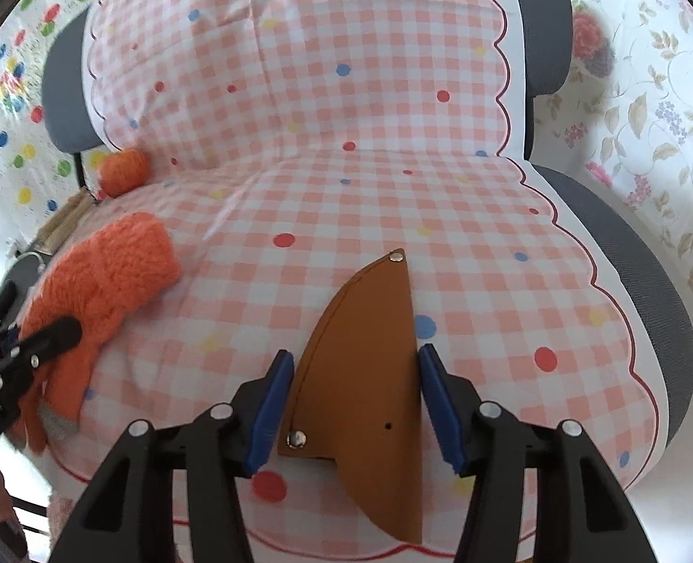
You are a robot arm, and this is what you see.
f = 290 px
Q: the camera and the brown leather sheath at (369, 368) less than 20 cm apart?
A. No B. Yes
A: B. Yes
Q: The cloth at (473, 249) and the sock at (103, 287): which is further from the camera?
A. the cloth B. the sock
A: A. the cloth
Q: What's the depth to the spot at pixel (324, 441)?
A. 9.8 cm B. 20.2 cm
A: A. 9.8 cm
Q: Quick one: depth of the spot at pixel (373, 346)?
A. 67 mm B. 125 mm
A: B. 125 mm
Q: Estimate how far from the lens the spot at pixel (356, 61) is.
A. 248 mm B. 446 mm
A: A. 248 mm
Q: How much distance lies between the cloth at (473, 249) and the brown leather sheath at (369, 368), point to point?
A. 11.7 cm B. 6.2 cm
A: A. 11.7 cm
